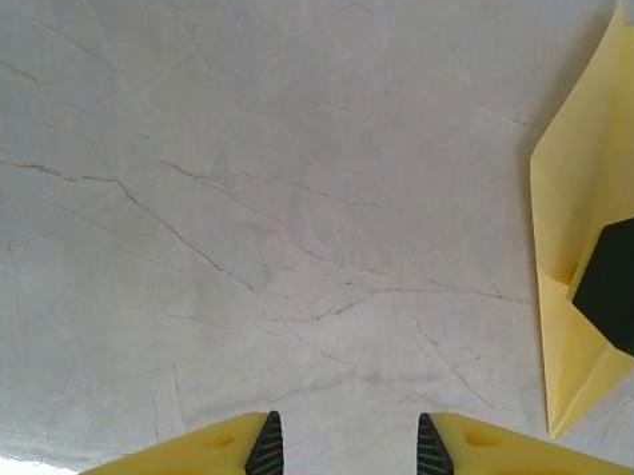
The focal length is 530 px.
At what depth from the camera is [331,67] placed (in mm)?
202

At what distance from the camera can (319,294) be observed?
20.3cm

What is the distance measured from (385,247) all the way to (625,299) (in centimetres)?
9.4

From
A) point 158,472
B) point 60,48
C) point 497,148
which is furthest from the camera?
point 497,148

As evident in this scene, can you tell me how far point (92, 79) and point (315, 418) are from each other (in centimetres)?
14.5

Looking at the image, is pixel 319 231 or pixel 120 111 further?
pixel 319 231

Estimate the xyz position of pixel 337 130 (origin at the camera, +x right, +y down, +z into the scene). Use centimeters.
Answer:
(0.8, -4.2, 20.4)

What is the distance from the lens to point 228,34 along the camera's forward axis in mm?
188

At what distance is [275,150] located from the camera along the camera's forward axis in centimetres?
19.5

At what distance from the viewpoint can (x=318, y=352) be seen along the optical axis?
0.204 meters

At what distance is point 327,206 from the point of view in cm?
20.3

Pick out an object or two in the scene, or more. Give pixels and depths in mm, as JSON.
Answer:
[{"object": "paper", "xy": [633, 135], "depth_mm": 254}]

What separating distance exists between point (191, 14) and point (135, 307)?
0.103 metres

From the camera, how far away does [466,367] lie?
9.01 inches

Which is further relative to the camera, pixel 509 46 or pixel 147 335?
pixel 509 46

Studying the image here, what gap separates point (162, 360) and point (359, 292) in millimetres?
78

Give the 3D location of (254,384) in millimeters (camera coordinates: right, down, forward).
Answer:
(-23, 55, 195)

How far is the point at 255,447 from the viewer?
0.245 ft
